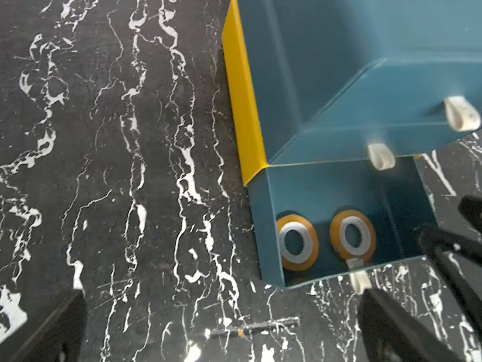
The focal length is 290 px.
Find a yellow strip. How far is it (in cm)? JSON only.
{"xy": [244, 107], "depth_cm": 31.5}
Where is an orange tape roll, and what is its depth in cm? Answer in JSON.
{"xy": [299, 262], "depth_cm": 30.9}
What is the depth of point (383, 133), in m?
0.23
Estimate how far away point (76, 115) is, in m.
0.33
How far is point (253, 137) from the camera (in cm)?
29.1
